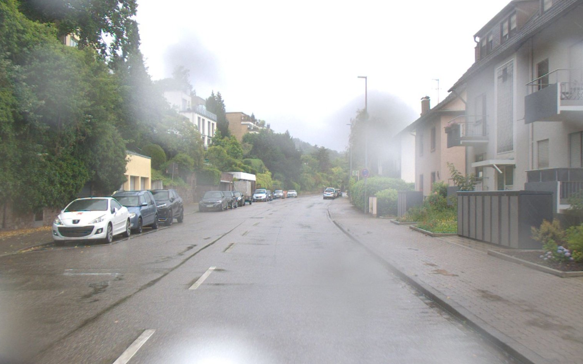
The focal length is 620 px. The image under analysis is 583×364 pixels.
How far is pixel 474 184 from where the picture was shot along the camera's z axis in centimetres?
3247

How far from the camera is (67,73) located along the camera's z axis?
2376cm

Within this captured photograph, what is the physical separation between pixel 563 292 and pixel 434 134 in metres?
34.9

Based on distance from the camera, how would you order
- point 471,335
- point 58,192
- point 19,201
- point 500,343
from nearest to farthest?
1. point 500,343
2. point 471,335
3. point 19,201
4. point 58,192

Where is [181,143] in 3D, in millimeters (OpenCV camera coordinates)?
(-11134, -3685, 63317)

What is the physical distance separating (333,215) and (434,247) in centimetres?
2052

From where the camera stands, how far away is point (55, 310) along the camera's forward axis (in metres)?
8.42

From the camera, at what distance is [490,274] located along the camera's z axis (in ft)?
37.5

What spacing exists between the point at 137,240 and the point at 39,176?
6853 millimetres

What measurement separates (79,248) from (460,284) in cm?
1241

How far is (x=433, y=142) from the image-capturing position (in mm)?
43517

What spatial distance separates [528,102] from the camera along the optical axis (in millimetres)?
21221

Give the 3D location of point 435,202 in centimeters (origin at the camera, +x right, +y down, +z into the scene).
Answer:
(699, 97, 3032)

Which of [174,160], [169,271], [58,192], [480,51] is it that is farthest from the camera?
[174,160]

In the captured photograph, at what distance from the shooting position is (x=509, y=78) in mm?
25236

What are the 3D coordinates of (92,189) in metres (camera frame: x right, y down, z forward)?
(-10.53, 0.38, 33.10)

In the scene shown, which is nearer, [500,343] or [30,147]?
[500,343]

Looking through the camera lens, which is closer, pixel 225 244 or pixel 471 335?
pixel 471 335

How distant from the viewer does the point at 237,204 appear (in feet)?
182

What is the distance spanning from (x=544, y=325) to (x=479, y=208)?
11.2m

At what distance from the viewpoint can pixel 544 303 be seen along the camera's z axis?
28.6ft

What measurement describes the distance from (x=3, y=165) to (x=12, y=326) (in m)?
15.7

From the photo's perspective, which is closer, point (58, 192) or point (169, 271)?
point (169, 271)
